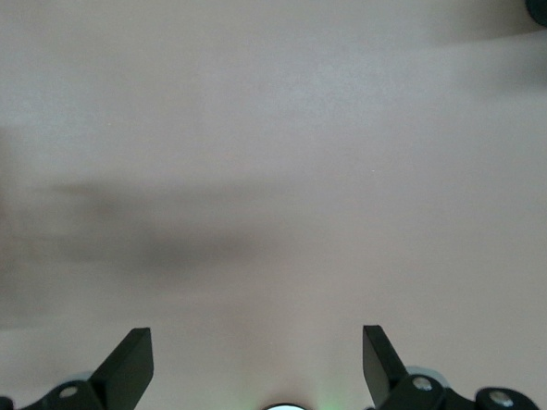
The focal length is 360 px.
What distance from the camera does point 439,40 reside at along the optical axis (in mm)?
571

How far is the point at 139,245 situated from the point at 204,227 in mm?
124

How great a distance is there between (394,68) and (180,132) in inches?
14.68

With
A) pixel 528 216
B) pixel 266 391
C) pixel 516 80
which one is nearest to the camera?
pixel 516 80

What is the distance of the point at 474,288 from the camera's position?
0.659 meters

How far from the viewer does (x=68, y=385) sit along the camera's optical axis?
109 millimetres

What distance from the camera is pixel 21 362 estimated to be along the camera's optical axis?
28.01 inches

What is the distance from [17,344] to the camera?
703 millimetres

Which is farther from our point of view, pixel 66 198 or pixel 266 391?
pixel 266 391

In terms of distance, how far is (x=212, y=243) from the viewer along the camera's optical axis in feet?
2.138

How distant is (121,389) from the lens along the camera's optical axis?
123 millimetres

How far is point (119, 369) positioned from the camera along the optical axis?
12.1 centimetres

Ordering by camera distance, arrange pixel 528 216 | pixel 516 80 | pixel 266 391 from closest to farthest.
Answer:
pixel 516 80
pixel 528 216
pixel 266 391

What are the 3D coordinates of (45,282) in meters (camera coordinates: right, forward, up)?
(-0.425, 0.674, -0.145)

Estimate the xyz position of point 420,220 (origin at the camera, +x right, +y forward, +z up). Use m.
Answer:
(0.264, 0.635, -0.028)

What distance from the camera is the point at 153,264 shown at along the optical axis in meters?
0.662

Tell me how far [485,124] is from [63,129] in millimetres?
720

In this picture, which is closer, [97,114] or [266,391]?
[97,114]

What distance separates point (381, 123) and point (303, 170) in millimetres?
155

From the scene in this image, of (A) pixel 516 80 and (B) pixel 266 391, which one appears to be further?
(B) pixel 266 391

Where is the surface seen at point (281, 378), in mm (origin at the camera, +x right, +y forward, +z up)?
(17, 708, -344)

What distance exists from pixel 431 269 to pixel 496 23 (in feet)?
1.407

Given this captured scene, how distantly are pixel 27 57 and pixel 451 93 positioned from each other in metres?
0.703
